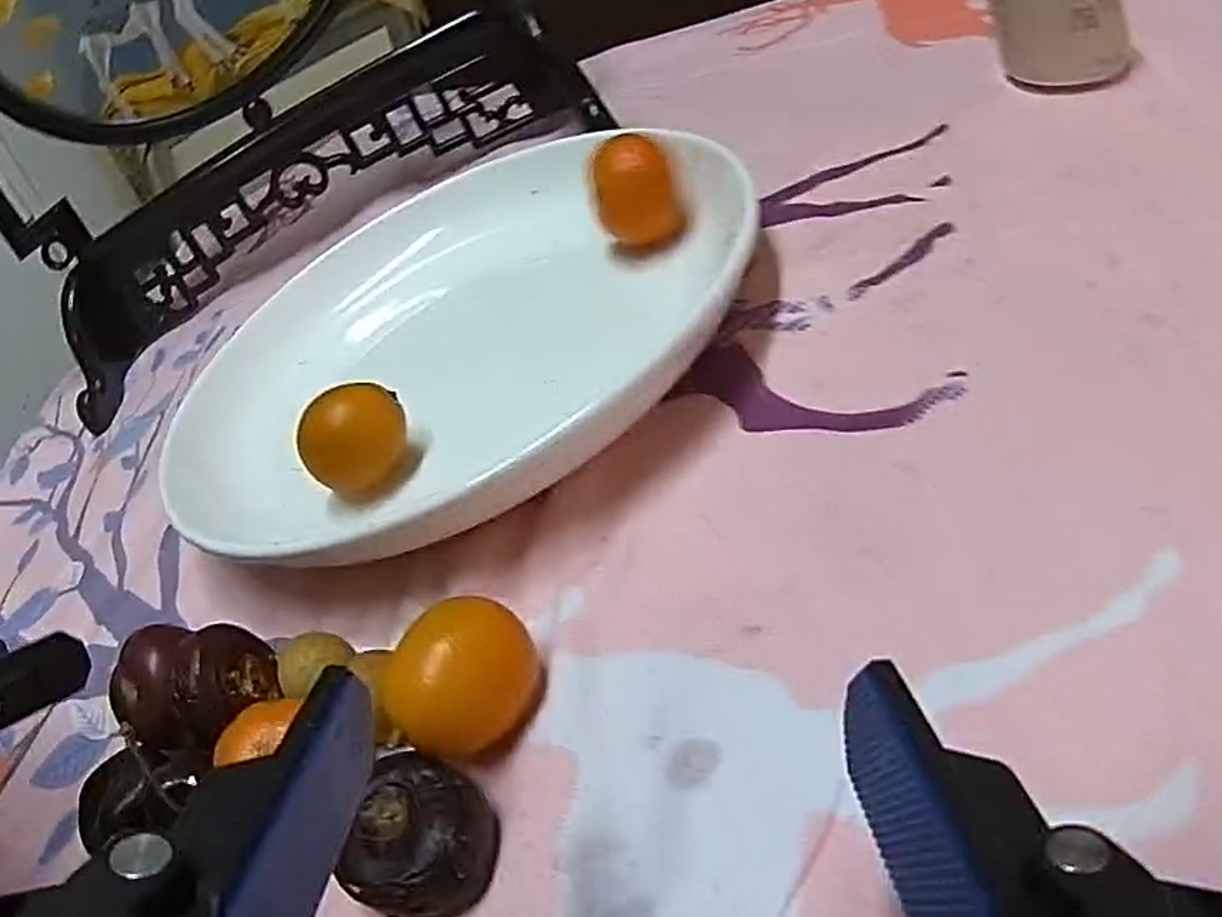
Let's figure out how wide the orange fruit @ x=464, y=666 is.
3.9 cm.
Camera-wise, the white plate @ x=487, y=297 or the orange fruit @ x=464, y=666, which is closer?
The orange fruit.
